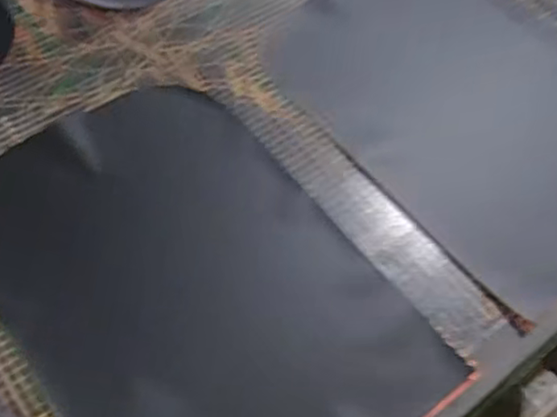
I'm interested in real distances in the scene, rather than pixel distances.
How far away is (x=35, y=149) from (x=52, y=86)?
3.83 inches

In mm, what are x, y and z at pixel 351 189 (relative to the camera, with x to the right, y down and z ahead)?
(76, -20, 677)

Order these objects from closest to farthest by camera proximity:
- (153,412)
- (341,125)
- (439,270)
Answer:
(153,412)
(439,270)
(341,125)

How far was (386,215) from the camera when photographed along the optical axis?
2.172ft

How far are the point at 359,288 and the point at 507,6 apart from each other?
17.27 inches

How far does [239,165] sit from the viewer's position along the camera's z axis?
687 mm

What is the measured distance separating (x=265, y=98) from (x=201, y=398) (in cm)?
34.3

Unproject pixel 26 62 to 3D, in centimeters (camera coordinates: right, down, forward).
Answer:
(-29.8, -17.3, 74.6)

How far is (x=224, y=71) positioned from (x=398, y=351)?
0.377 m

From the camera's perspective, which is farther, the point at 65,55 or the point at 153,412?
the point at 65,55

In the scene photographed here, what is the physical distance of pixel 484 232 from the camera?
702 mm

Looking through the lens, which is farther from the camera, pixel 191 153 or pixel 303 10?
pixel 303 10

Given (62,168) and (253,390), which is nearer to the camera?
(253,390)

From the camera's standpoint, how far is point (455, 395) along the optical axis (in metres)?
0.565

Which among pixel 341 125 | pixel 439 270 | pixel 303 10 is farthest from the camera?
pixel 303 10

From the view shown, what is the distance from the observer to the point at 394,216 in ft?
2.171

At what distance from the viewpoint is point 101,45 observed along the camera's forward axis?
2.512 ft

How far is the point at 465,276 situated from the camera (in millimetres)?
631

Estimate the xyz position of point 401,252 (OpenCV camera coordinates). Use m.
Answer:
(0.121, 0.044, 0.639)

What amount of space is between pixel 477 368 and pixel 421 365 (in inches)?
2.00

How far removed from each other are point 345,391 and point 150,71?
427mm

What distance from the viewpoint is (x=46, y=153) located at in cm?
66.5

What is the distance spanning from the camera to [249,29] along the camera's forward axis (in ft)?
2.550
